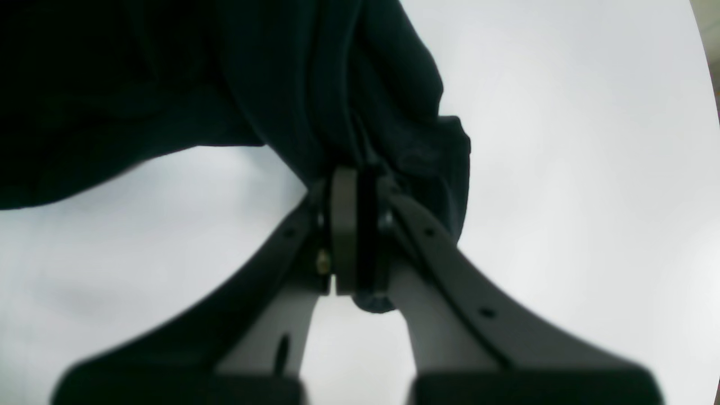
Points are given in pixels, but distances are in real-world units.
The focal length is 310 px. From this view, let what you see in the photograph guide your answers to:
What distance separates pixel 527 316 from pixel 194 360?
0.187ft

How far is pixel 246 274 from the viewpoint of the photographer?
0.07 meters

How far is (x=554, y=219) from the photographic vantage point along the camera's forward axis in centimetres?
29.1

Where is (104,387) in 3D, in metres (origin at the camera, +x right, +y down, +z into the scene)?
(-0.033, 0.024, 0.039)

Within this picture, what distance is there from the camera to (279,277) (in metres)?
0.07

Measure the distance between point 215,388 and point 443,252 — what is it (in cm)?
5.5

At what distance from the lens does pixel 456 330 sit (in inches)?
2.33

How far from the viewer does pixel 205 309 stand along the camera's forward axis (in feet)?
0.19

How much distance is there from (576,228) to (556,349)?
0.987 feet

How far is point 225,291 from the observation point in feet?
0.21

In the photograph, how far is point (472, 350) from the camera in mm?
55

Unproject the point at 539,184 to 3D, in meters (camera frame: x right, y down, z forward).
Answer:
(0.169, -0.018, 0.291)

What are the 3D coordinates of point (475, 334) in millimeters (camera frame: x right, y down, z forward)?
(20, 23, 53)

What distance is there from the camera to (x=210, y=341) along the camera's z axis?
1.96 inches

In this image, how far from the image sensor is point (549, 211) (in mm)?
291
